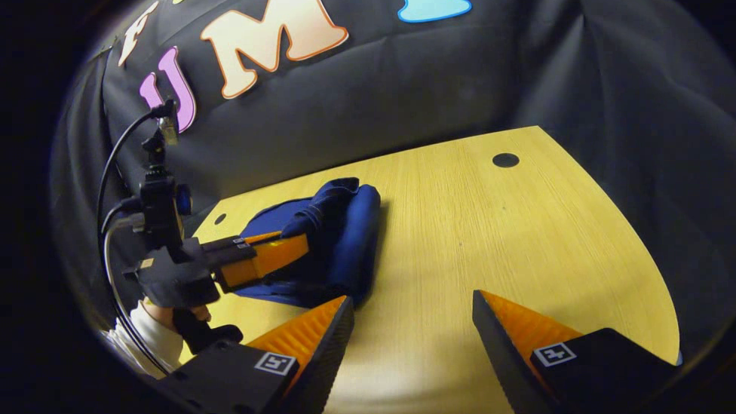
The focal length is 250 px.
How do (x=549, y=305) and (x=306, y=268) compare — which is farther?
(x=306, y=268)

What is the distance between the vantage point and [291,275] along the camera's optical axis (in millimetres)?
359

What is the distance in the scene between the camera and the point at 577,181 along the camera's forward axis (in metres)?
0.33

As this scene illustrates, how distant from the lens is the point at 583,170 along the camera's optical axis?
340 millimetres

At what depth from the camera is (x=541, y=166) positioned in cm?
39.6

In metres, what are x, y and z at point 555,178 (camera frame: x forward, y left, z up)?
(0.358, -0.357, 0.060)

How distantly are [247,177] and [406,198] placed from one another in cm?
53.3

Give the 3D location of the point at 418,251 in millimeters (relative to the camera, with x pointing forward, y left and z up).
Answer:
(362, -76, -79)

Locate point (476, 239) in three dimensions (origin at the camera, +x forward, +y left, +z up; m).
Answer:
(0.336, -0.162, -0.058)

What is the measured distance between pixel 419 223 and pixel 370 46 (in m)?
0.43

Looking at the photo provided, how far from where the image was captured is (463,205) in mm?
400

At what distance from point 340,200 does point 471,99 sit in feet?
1.32

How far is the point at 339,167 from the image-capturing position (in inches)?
26.06

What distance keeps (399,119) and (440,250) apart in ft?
1.23

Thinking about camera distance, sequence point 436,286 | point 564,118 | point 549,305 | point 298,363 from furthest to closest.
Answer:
point 564,118, point 436,286, point 549,305, point 298,363

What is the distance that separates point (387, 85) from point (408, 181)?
0.833 ft

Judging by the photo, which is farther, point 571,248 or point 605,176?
point 605,176

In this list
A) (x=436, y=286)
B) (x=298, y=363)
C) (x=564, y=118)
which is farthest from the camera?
(x=564, y=118)

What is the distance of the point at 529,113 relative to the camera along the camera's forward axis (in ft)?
1.54

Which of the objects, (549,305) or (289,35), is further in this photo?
(289,35)

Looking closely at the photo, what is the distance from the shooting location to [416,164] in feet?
1.81

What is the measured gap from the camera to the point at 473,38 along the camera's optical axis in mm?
361

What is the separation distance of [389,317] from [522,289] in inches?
7.04
